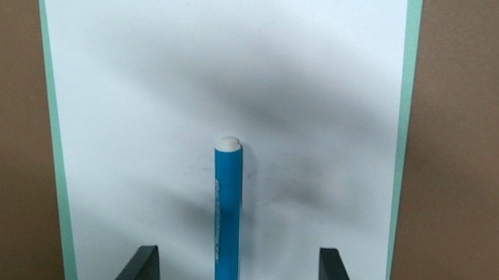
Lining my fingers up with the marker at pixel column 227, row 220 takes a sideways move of 0.013 m left.
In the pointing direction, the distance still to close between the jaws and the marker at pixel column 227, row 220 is 0.075 m.
